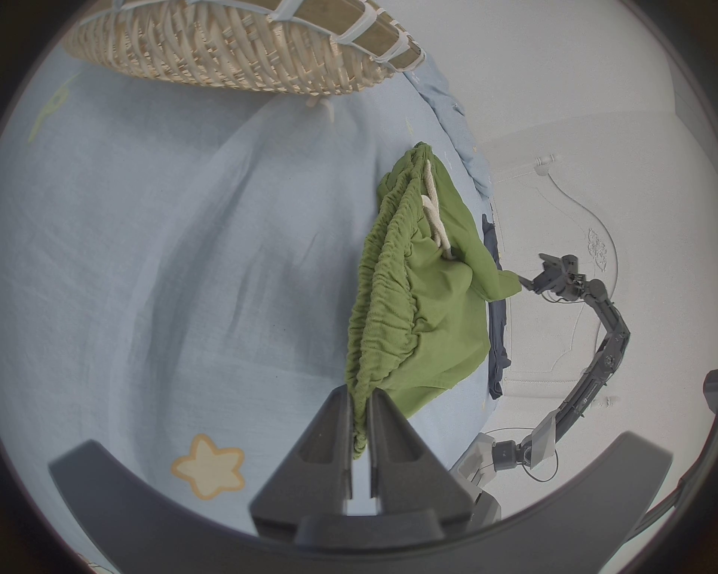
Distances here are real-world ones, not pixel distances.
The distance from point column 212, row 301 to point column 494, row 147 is 201.9cm.
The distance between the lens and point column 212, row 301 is 7.0cm.
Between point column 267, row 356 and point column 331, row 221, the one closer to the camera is point column 267, row 356.
